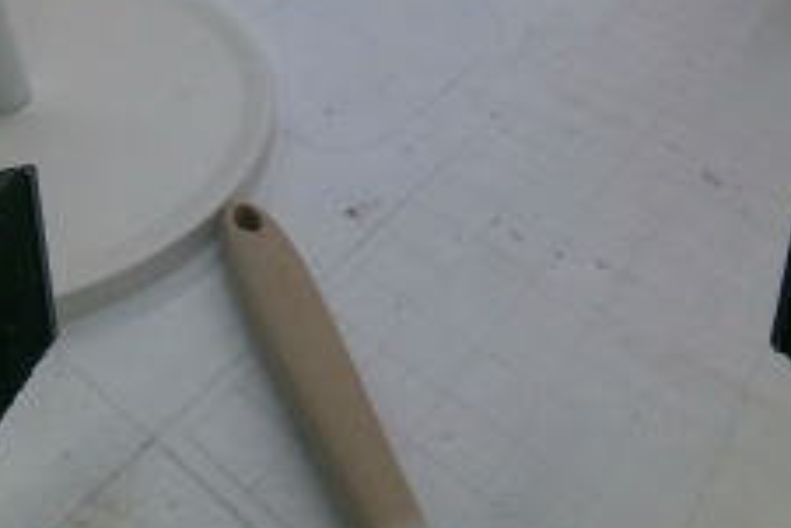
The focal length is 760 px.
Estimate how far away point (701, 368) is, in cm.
23.6
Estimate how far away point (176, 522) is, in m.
0.192
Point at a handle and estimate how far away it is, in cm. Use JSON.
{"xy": [295, 333], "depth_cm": 22.0}
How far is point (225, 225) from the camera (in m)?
0.251
